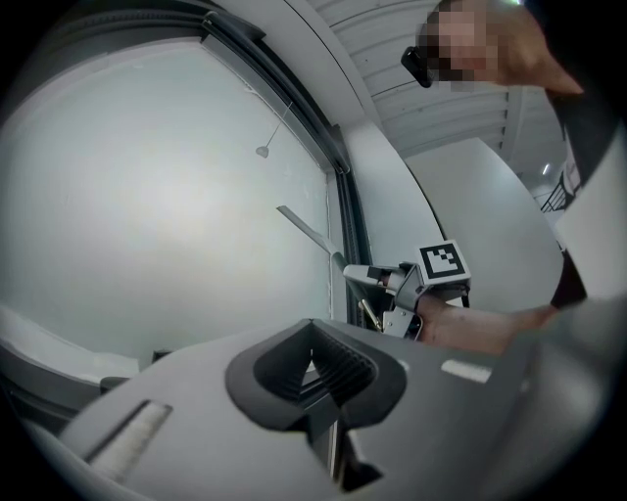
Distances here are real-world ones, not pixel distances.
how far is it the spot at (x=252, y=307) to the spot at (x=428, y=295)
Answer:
approx 0.244 meters
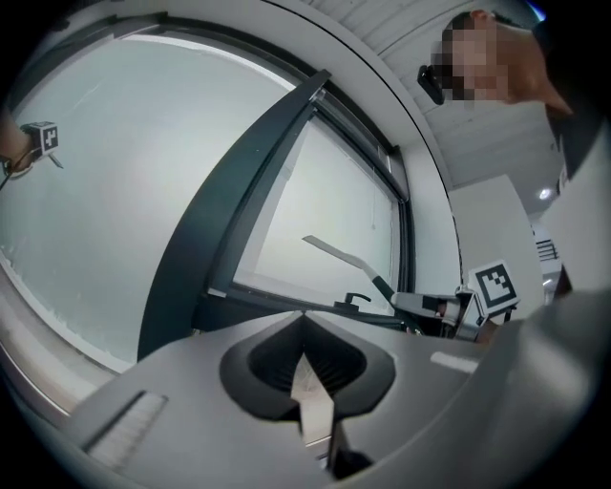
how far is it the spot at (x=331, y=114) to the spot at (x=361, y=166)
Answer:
approx 0.320 meters
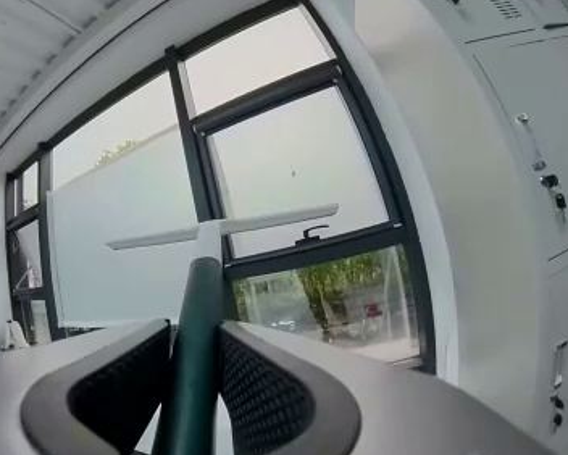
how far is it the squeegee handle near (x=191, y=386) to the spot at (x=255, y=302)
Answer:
approx 1.219 meters
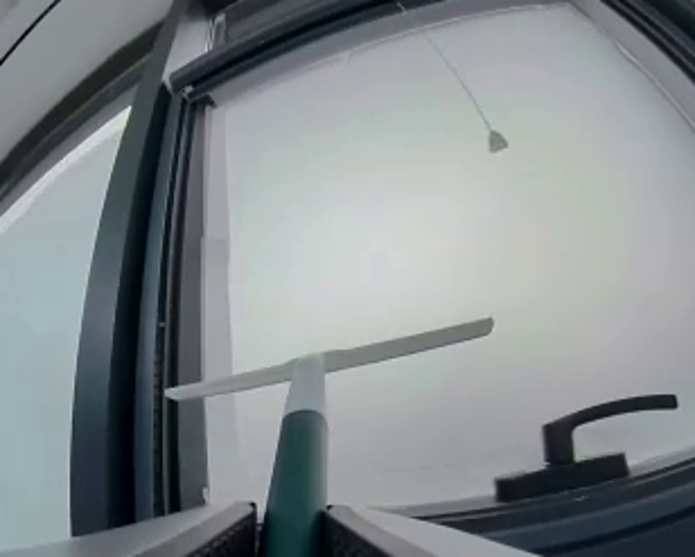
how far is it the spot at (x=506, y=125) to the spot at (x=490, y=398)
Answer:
approx 0.360 meters
